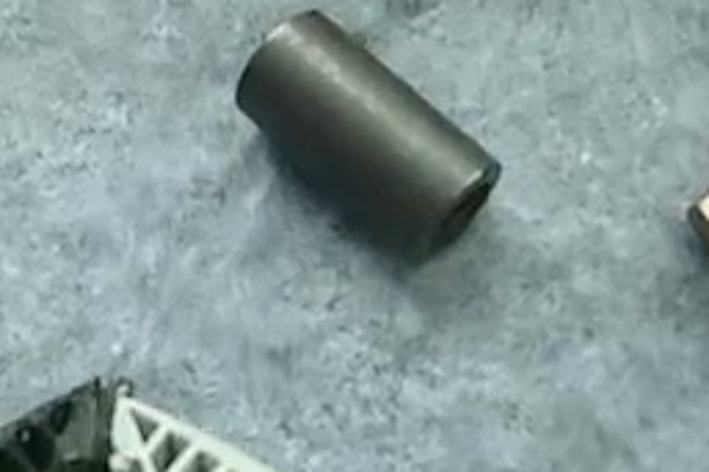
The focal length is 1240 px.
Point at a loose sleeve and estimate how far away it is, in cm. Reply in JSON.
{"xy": [371, 131], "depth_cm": 16.2}
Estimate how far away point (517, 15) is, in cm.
18.0
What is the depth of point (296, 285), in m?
0.173
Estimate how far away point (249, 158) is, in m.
0.180
